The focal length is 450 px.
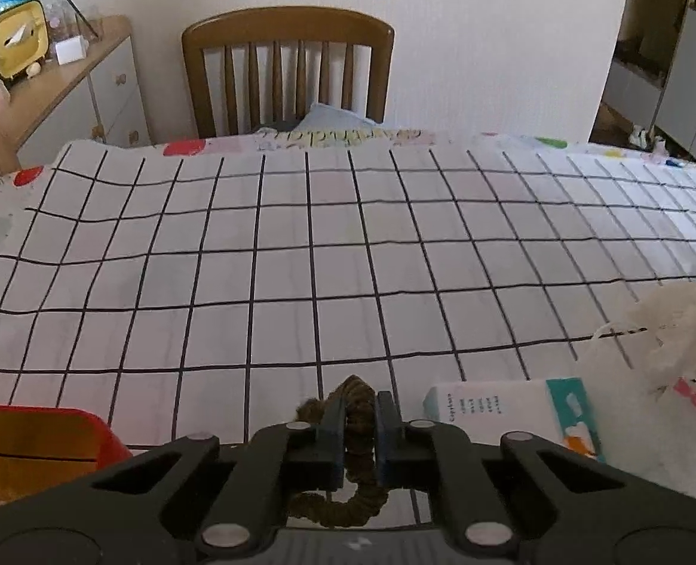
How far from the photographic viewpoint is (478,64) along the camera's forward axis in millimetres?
1042

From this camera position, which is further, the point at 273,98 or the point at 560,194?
the point at 273,98

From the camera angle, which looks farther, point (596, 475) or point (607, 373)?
point (607, 373)

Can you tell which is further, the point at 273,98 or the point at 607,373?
the point at 273,98

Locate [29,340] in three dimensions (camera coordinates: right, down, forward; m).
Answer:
(-0.214, 0.037, 0.243)

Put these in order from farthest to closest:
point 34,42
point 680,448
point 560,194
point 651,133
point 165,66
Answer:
point 651,133, point 165,66, point 34,42, point 560,194, point 680,448

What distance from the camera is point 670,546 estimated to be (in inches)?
1.77

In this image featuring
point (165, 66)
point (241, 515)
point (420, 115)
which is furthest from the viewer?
point (420, 115)

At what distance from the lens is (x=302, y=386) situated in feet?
0.762

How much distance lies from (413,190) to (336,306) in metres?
0.142

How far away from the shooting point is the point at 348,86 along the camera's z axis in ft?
3.022

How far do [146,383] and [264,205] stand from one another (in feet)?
0.556

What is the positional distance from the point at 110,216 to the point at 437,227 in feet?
0.862

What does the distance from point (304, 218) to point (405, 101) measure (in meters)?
0.894

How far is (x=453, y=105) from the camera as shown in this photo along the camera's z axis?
1122mm

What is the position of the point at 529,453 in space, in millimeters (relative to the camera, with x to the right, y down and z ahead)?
(37, 34, 80)

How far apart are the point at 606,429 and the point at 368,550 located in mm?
191

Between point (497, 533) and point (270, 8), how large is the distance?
0.985 metres

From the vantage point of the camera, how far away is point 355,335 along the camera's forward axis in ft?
0.846

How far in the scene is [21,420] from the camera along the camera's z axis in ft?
0.483

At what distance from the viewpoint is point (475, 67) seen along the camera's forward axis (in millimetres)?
1047

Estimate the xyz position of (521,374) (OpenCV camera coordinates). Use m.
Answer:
(0.099, 0.053, 0.240)

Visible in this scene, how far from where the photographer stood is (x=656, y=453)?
0.186 meters
